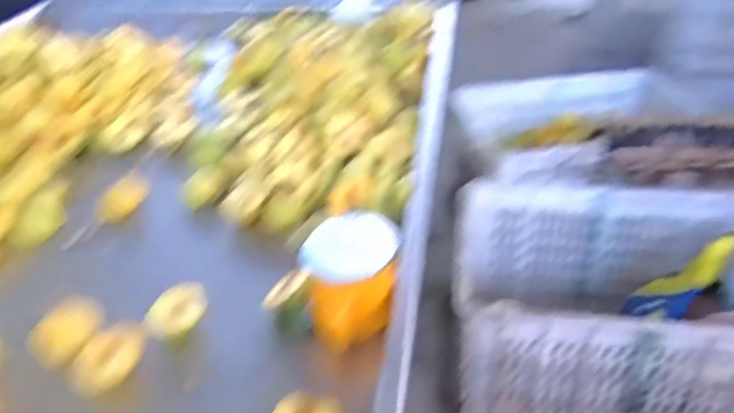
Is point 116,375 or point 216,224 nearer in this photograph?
point 116,375

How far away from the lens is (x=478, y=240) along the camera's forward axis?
1222mm

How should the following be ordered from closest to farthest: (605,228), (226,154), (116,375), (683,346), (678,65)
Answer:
(116,375)
(683,346)
(226,154)
(605,228)
(678,65)

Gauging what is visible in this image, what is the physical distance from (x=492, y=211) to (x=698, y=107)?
2.511 ft

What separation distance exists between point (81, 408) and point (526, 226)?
0.862m

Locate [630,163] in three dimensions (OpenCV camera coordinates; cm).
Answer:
(49.8, -8.1, 116.5)

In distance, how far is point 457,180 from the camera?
4.774 feet

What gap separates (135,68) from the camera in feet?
4.143

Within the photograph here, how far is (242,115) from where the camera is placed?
110.8 cm

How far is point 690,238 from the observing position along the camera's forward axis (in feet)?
3.716

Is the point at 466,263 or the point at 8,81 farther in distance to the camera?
the point at 466,263

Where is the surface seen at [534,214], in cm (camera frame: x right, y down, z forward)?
(32.2, 1.5, 118.4)

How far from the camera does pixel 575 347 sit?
0.877 meters

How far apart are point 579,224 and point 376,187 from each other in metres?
0.531

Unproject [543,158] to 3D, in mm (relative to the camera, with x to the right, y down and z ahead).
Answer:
(360, -98, 1258)

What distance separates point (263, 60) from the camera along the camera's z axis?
1354mm

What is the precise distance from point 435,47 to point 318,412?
1.164 metres

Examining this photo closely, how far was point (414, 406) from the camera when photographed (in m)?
1.027

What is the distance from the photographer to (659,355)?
86.5 centimetres

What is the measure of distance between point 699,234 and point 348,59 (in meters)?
0.742

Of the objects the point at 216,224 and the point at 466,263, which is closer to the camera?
the point at 216,224

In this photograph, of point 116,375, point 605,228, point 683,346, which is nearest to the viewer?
point 116,375

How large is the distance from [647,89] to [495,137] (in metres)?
0.423
